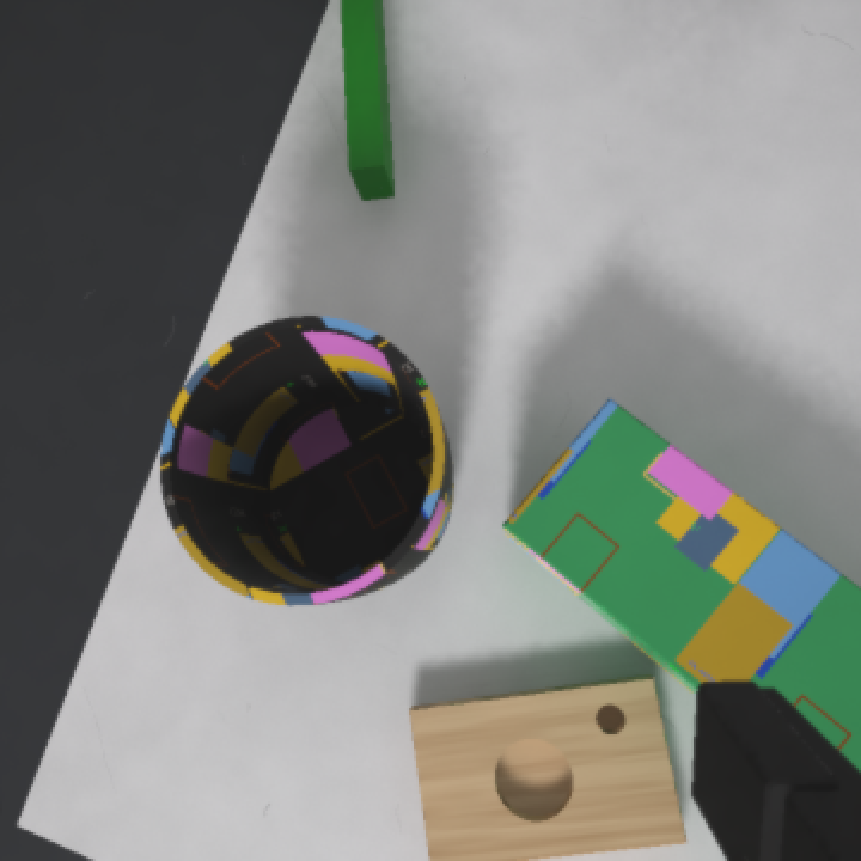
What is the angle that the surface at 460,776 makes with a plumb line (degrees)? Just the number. 90
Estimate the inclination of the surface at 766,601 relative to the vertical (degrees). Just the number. 90
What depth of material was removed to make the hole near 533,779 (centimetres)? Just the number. 0.7
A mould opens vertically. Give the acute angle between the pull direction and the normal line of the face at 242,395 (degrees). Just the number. 87
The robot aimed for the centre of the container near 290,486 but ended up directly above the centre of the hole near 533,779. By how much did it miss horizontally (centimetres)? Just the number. 10.8
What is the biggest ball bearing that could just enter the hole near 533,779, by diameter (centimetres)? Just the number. 2.4
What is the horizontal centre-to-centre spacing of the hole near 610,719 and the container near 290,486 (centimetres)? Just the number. 11.0
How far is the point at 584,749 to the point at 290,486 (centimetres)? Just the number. 12.9
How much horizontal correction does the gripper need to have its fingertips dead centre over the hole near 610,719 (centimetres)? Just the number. 5.2
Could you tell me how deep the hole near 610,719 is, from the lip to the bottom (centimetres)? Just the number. 0.8
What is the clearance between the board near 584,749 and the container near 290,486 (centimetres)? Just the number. 4.0
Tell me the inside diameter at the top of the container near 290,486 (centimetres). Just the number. 7.2
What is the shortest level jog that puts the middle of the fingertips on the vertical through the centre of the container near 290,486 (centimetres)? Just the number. 6.7
